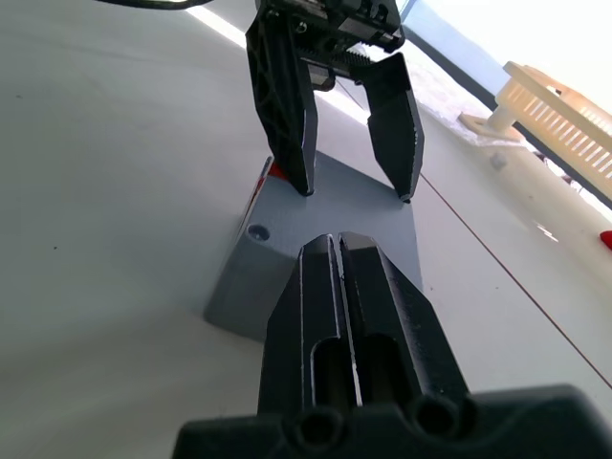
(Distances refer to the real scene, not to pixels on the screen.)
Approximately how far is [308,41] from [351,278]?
12.3 cm

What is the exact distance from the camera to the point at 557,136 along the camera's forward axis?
16.57 inches

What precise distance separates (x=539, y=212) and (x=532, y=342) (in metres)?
0.245

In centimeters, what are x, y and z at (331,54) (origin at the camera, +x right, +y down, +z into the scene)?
(1.1, -7.9, 16.6)

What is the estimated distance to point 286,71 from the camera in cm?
13.8

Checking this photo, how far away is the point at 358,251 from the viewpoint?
86 millimetres

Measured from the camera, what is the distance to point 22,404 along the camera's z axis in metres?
0.118

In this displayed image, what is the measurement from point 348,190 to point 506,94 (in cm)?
41.4

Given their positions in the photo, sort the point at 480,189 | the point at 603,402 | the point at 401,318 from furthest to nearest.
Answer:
the point at 480,189 > the point at 603,402 > the point at 401,318

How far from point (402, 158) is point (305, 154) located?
5.7 cm

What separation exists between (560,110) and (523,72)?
0.065 m

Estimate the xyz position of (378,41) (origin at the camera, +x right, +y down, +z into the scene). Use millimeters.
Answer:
(31, -82, 161)

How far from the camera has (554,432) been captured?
1.74 inches

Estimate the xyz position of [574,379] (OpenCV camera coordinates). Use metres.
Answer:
(0.174, 0.099, 0.239)

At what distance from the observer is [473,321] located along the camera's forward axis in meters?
0.228

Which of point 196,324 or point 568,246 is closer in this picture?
point 196,324

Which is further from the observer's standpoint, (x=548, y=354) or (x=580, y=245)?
(x=580, y=245)

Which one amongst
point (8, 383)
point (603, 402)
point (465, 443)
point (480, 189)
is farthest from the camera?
point (480, 189)

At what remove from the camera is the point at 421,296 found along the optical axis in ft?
0.236

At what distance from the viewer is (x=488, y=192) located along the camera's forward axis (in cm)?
39.1

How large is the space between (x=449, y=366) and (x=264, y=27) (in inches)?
5.20

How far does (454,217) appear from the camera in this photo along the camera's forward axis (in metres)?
0.310
